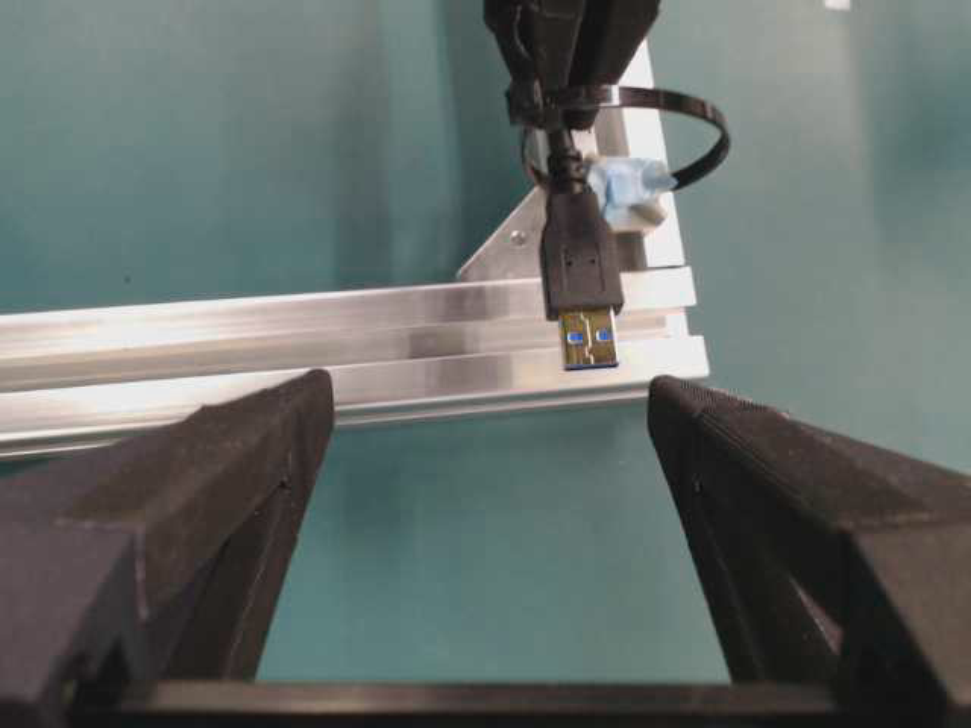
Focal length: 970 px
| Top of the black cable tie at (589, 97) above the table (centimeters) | 9 |
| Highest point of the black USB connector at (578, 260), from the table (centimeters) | 6 |
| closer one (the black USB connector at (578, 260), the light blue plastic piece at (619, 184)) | black USB connector |
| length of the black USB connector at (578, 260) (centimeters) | 5 |
